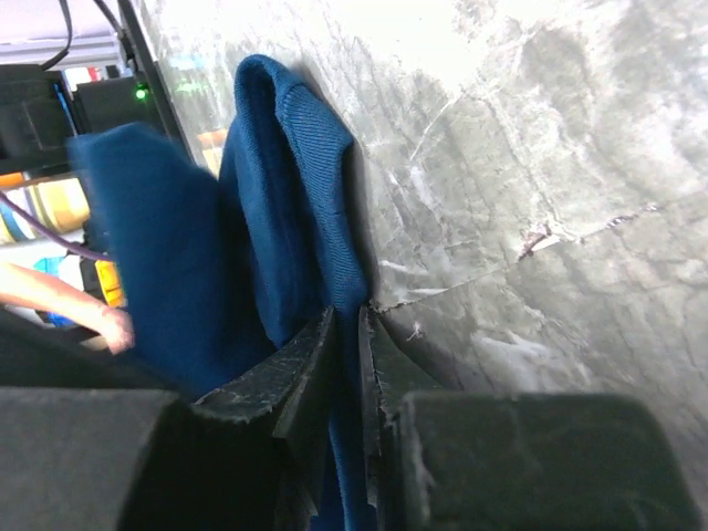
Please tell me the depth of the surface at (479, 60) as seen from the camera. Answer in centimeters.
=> around 7.6 cm
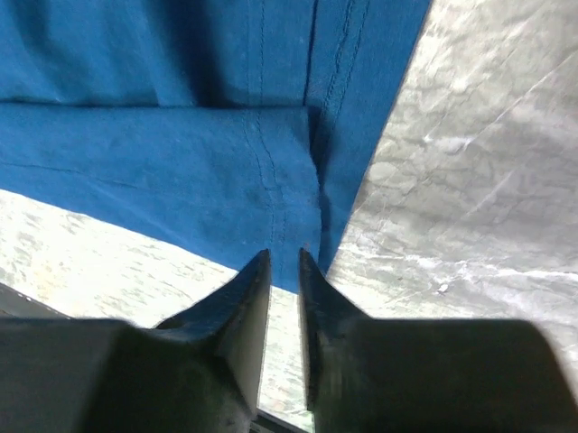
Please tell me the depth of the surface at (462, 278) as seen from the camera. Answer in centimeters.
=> around 17.5 cm
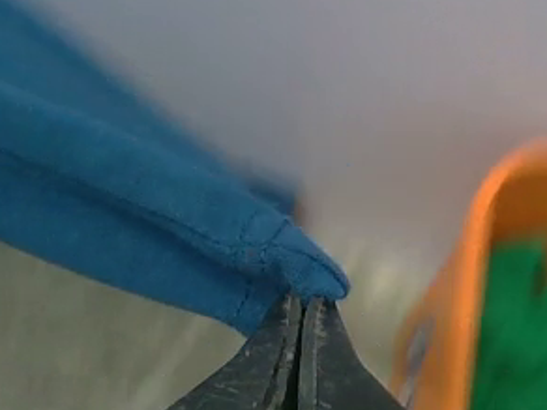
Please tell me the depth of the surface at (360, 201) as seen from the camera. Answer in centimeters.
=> around 50.7 cm
